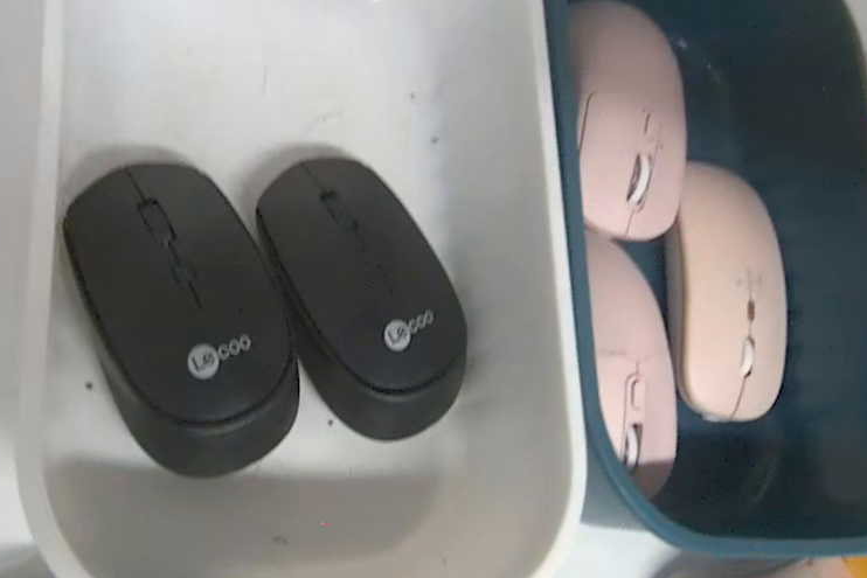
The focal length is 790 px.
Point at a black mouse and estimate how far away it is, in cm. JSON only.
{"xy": [168, 264], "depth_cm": 24.5}
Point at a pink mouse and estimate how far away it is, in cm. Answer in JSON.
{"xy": [621, 50], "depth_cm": 32.8}
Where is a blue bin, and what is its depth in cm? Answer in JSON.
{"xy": [799, 484], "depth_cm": 33.1}
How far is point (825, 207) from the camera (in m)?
0.343
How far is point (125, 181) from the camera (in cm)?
25.6
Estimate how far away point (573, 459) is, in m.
0.240
